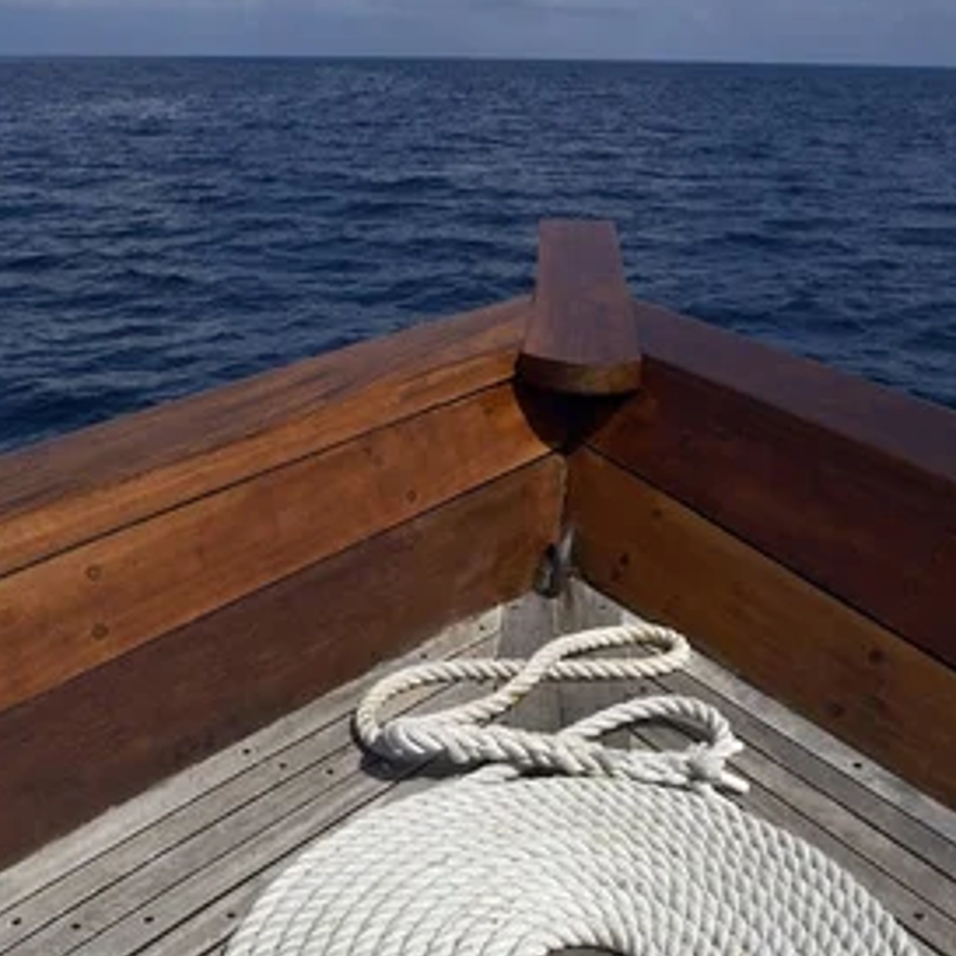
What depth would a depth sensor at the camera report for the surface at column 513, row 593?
231 cm
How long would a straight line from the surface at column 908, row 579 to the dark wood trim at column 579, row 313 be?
78 cm
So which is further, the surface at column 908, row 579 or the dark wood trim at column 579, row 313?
the dark wood trim at column 579, row 313
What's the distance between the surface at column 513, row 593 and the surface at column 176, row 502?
74 cm
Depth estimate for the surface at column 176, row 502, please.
172 cm
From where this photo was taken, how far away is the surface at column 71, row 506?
160 cm
